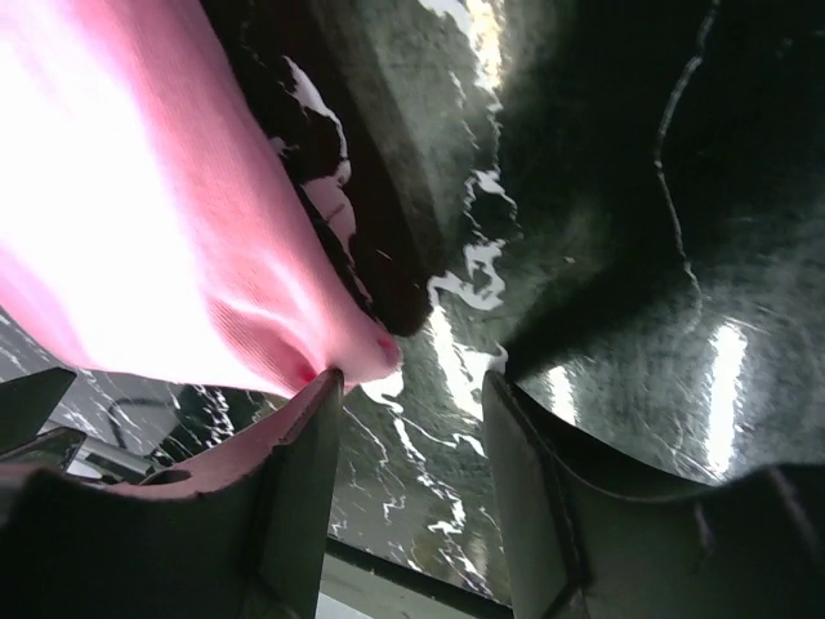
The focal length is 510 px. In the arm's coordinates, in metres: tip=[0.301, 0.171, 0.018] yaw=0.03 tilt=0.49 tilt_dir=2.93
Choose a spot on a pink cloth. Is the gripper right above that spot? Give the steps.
Pink cloth: at (161, 254)
Spot straight below the gripper: (428, 356)
Error right in the image ≈ -0.086 m
Error up in the image ≈ 0.022 m
Image right, in the arm's axes = (cos(yaw), sin(yaw)) = (cos(0.03), sin(0.03)) = (1.000, 0.030)
Image up, in the arm's axes = (-sin(yaw), cos(yaw)) = (-0.030, 1.000)
Move = error right × image right + error up × image up = -0.086 × (1.000, 0.030) + 0.022 × (-0.030, 1.000) = (-0.087, 0.019) m
Target = tip + move = (0.301, 0.171) + (-0.087, 0.019) = (0.214, 0.190) m
Distance to move = √((-0.087)² + 0.019²) = 0.089 m
Lined up (within 0.02 m)? 0.089 ≥ 0.02, so no
